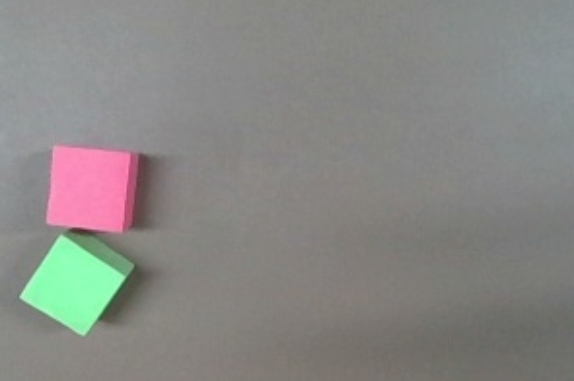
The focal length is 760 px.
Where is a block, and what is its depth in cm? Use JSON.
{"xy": [72, 284], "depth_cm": 58.4}
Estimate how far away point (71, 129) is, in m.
0.621
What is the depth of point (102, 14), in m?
0.604
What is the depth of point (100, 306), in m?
0.585
